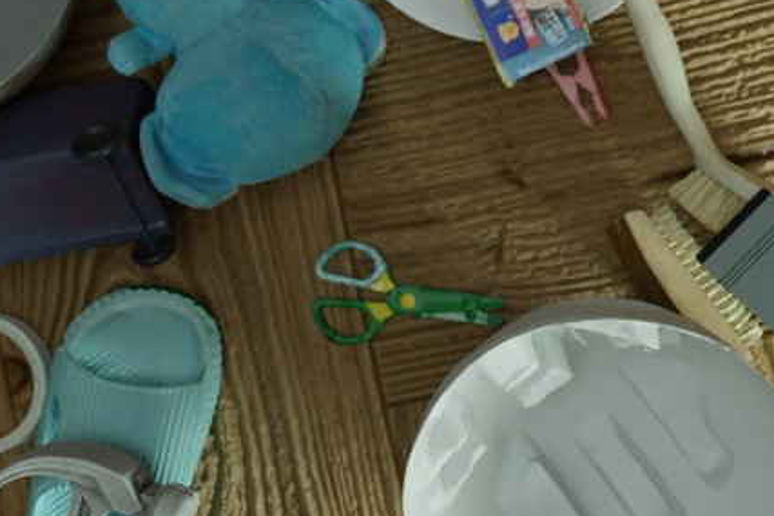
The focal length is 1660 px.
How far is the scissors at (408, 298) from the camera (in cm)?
104.7
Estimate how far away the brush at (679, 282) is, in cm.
99.4
